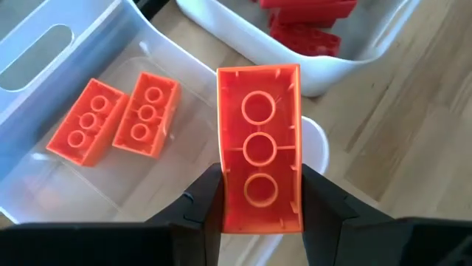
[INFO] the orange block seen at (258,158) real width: 3.2 cm
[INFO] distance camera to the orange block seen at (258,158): 9.7 cm
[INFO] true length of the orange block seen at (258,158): 6.6 cm
